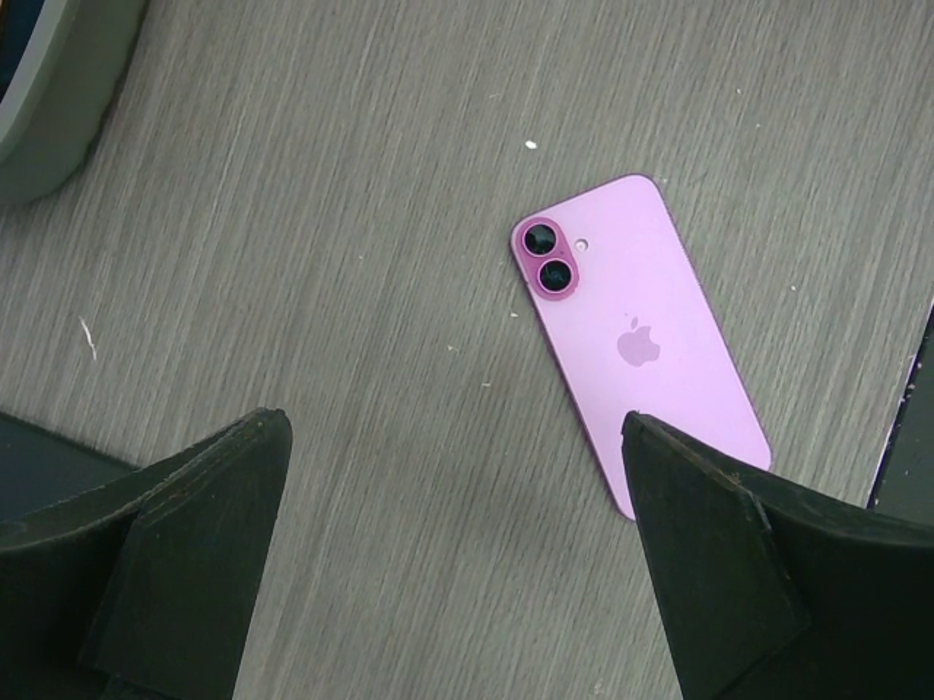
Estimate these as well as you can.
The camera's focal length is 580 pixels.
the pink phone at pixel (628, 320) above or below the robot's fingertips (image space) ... above
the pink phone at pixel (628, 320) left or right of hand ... right
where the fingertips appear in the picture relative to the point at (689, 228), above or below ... below
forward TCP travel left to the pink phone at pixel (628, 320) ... 9 centimeters
